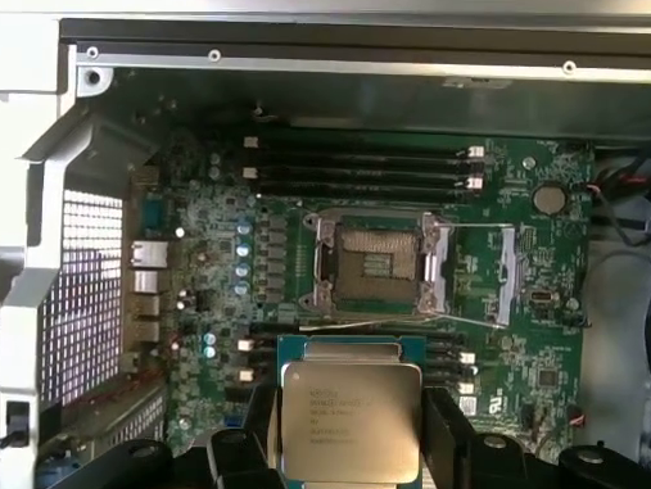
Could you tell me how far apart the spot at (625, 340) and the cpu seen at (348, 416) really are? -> 305 mm
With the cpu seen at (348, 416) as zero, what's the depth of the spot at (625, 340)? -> 224 mm
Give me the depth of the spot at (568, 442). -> 349 mm
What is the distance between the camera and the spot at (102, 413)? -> 275 mm
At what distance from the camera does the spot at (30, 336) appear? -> 203 mm
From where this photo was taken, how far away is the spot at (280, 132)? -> 347 mm
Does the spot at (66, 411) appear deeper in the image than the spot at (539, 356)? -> no
